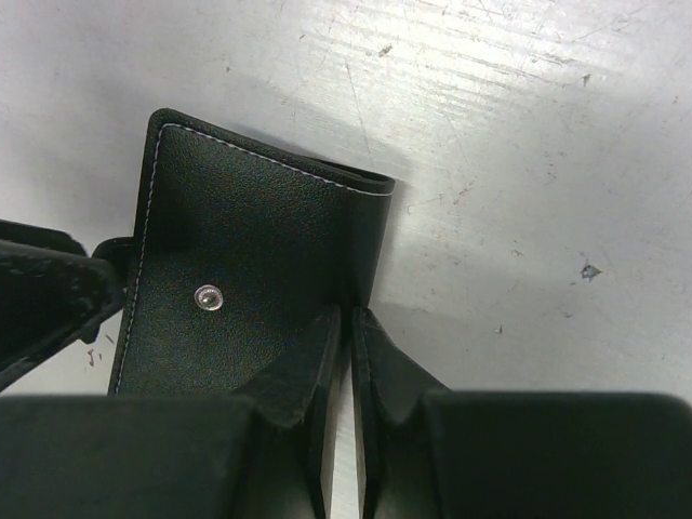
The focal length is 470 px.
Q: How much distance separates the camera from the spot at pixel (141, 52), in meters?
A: 0.161 m
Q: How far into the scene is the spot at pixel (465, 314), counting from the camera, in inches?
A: 5.8 in
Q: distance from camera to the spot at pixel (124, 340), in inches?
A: 6.1 in
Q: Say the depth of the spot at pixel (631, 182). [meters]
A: 0.122 m
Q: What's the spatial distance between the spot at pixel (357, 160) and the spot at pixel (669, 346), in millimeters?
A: 105 mm
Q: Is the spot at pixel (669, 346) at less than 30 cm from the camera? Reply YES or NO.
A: YES
